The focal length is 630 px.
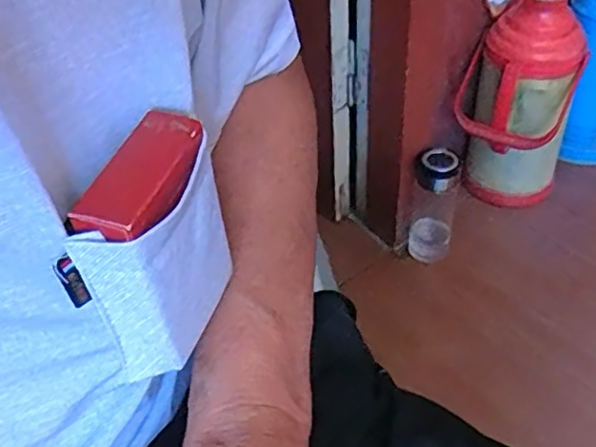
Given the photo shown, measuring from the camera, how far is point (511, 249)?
1076 millimetres

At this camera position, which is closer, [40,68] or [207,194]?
[40,68]

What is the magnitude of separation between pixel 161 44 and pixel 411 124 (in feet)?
2.318

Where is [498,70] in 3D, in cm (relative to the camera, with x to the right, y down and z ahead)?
(30.7, -23.4, 96.6)

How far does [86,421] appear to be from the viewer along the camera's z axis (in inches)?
10.56

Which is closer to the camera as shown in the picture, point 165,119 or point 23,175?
point 23,175

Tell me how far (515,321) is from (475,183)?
28.3 centimetres

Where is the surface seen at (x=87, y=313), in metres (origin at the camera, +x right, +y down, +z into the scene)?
(-0.077, 0.033, 0.231)

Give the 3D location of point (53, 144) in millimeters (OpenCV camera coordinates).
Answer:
(-85, -28, 220)

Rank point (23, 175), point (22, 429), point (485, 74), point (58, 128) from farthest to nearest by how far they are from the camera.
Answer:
point (485, 74), point (22, 429), point (58, 128), point (23, 175)

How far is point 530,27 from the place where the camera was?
0.921 meters

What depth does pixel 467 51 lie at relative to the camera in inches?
39.44

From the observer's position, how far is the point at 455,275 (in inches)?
40.03

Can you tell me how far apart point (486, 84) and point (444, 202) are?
198mm

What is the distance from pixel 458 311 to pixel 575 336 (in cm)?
17.6

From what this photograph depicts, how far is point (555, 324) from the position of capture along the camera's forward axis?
36.93 inches

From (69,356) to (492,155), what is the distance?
0.932 meters

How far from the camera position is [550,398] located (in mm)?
889

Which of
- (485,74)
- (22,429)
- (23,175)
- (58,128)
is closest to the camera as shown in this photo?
(23,175)

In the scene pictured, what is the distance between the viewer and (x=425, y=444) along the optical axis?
0.346 metres

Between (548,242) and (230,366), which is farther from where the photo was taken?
(548,242)

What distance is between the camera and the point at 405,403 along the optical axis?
379 mm

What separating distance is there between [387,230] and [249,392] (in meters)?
0.802
